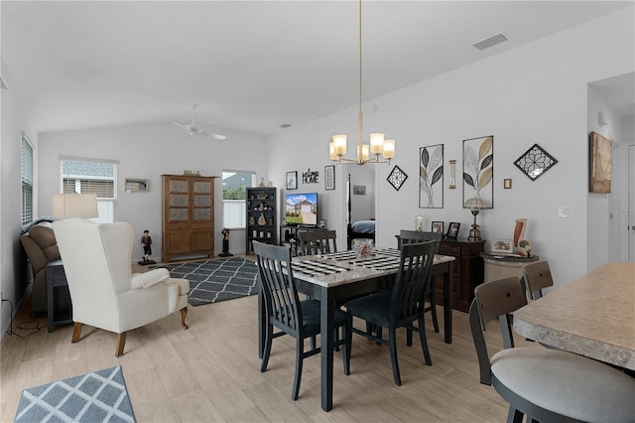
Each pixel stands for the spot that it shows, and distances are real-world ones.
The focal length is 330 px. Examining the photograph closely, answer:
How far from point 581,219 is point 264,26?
372 centimetres

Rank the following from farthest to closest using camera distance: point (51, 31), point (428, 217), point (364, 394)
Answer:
point (428, 217)
point (51, 31)
point (364, 394)

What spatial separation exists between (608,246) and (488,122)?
2.02 meters

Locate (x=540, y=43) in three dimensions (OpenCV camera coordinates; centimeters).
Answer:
(243, -183, 361)

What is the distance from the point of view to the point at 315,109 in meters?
6.18

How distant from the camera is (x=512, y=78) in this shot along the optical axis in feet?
12.6

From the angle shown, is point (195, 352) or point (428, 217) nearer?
point (195, 352)

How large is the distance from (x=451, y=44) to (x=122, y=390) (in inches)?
173

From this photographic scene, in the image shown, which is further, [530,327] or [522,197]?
[522,197]

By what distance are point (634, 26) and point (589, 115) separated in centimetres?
81

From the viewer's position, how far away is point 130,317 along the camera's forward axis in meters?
2.82

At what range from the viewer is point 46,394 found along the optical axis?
219 cm

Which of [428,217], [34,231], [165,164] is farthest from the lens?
[165,164]

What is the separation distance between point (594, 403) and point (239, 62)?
4241 mm

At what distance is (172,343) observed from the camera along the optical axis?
3.01 m

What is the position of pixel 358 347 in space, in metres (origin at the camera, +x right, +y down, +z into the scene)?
(0.37, 1.20, 2.94)

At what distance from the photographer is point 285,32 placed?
3357mm

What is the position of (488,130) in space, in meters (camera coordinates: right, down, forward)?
(2.11, -1.00, 4.09)

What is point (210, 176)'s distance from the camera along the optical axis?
301 inches

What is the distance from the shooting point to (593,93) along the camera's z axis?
3.47 meters

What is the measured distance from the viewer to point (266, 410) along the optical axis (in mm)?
2039

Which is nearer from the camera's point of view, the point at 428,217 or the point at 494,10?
the point at 494,10

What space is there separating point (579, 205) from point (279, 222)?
5.97 metres
